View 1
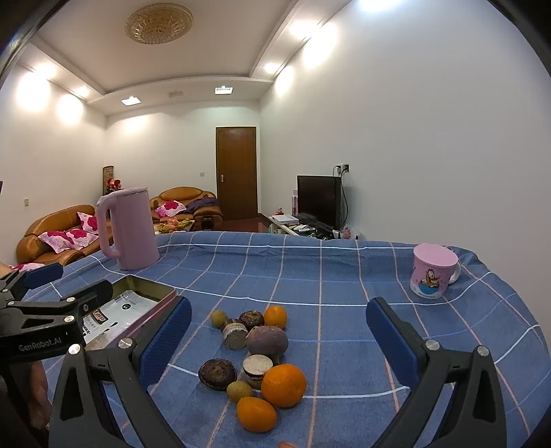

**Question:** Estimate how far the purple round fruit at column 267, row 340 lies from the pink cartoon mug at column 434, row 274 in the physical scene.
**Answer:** 32.2 cm

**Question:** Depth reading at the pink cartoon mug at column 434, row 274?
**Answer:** 31.2 cm

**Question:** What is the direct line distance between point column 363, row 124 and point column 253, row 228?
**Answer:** 289.6 cm

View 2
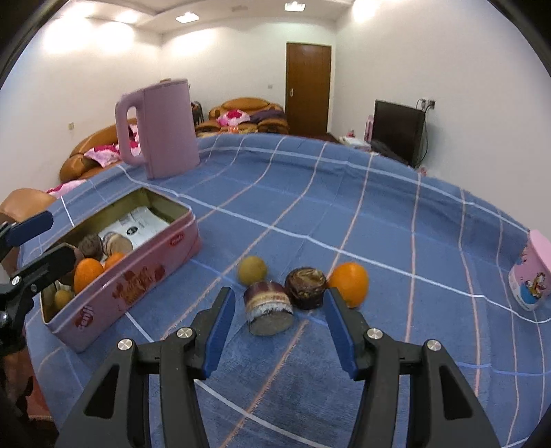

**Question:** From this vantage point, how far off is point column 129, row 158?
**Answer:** 33.5 cm

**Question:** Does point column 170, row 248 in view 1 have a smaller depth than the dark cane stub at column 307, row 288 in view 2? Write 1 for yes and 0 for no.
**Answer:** 0

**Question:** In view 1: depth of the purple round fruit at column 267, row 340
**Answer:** 22.4 cm

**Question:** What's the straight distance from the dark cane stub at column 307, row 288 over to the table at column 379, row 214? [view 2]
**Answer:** 19.1 cm

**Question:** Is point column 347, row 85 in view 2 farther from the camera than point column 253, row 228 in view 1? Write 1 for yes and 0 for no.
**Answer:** 0

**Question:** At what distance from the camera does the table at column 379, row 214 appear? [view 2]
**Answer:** 28.7 cm

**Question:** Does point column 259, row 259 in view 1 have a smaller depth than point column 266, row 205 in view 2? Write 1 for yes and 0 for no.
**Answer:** 0

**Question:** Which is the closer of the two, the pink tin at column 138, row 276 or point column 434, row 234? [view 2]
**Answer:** the pink tin at column 138, row 276

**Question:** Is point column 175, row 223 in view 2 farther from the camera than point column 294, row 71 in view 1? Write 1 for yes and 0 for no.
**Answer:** 0

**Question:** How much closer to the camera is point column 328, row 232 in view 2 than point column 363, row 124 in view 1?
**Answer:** 110.6 cm

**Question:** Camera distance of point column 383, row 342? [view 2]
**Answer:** 6.6 cm

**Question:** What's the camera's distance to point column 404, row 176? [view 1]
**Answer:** 110.4 cm

